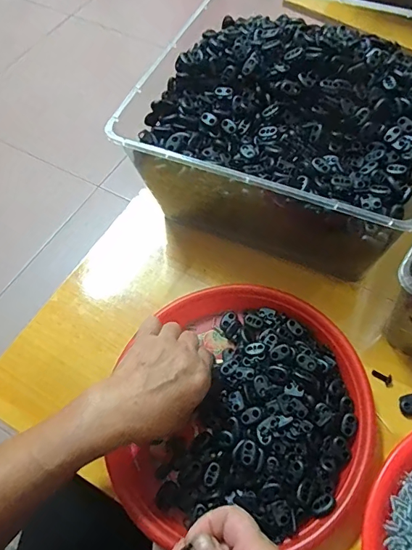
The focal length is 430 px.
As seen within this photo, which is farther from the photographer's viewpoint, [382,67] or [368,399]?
[382,67]

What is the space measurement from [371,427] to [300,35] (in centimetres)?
39.1

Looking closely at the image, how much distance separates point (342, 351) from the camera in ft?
1.330

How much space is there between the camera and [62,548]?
1.512ft

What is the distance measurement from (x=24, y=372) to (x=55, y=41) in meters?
1.662

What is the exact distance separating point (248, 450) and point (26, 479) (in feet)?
0.556

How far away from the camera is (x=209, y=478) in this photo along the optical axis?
379 mm

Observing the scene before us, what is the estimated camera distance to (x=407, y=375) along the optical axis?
414 mm

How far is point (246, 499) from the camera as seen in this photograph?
0.364 meters

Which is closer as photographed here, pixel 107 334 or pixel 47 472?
pixel 47 472

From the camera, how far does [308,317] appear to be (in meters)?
0.423

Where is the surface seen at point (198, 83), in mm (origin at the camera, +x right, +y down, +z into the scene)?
(-8, -210, 470)

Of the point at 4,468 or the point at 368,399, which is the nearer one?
the point at 4,468

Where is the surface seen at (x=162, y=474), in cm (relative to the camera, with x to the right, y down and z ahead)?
(-3.8, 17.6, 39.3)

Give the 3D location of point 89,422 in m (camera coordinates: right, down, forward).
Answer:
(-0.085, 0.108, 0.330)

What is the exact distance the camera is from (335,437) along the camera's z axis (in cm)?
37.9

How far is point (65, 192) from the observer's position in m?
1.218

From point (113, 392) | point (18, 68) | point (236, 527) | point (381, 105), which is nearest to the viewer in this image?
point (236, 527)

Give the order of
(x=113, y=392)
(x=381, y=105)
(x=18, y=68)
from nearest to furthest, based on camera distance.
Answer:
(x=113, y=392)
(x=381, y=105)
(x=18, y=68)

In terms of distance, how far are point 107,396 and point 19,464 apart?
73 millimetres

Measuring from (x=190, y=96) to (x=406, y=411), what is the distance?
0.388 m

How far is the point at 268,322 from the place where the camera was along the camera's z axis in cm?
44.5

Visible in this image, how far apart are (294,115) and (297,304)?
0.628 ft
